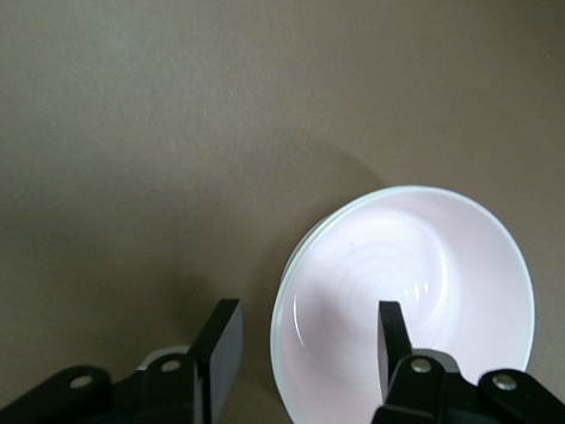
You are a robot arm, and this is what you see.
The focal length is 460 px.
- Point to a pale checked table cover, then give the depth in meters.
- I don't see a pale checked table cover.
